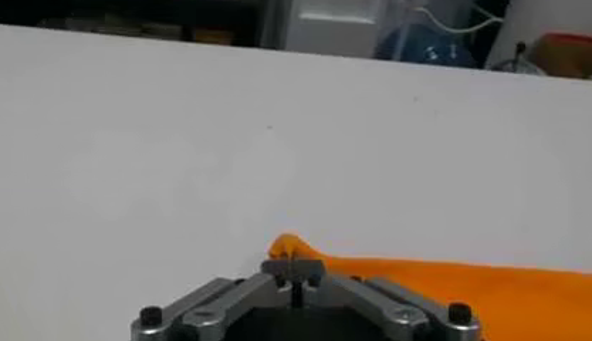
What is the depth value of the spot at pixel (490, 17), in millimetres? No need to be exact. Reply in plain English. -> Measured from the camera, the spot at pixel (490, 17) is 1630 mm away.
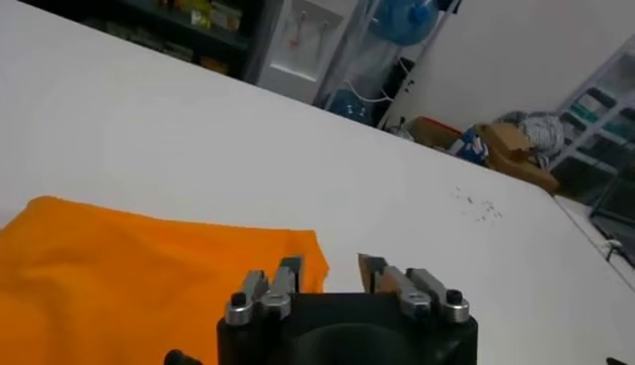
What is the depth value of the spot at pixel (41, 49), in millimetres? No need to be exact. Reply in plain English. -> Measured from the camera, the spot at pixel (41, 49) is 418 mm away.
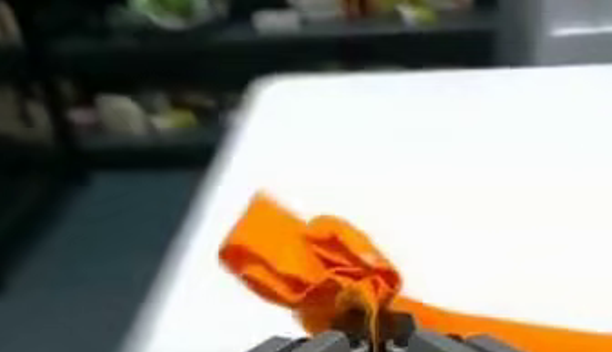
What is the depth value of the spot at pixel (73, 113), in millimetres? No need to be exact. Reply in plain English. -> Measured from the camera, the spot at pixel (73, 113) is 2051 mm away.
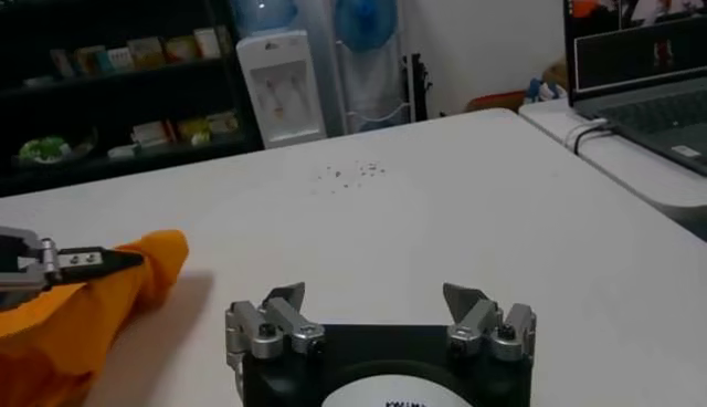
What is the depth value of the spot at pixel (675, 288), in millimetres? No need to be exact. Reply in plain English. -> Measured from the camera, the spot at pixel (675, 288) is 299 mm away.
